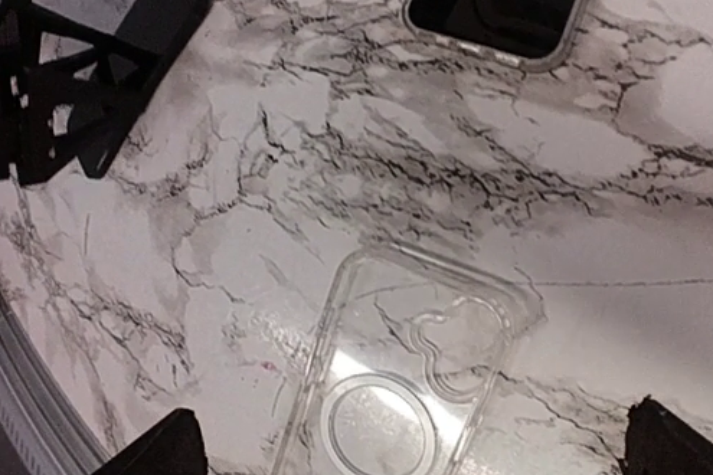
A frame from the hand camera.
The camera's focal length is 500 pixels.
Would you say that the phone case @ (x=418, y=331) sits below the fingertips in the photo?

no

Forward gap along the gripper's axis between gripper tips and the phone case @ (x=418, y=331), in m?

0.091 m

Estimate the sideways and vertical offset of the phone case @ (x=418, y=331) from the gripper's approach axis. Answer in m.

right: 0.002 m; down: 0.049 m

